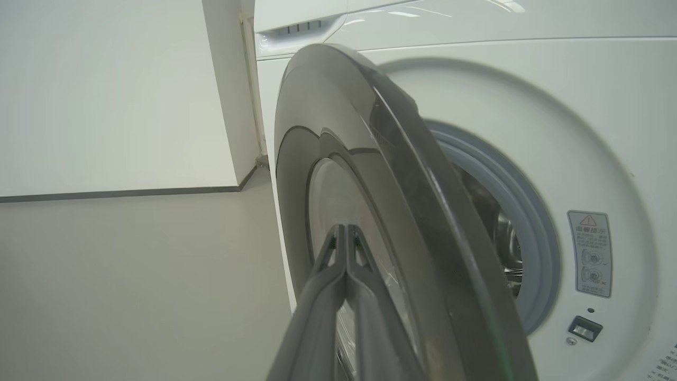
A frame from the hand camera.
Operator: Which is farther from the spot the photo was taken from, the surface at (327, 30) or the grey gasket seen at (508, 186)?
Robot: The surface at (327, 30), it's more distant.
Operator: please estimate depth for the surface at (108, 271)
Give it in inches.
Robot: It's 38.6 in away.
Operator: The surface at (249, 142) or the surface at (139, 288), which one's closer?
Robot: Closer: the surface at (139, 288)
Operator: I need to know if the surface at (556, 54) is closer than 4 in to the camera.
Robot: no
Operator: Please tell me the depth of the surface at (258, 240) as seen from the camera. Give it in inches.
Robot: It's roughly 45.3 in from the lens.
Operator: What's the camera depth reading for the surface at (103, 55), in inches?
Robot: Its depth is about 48.6 in.
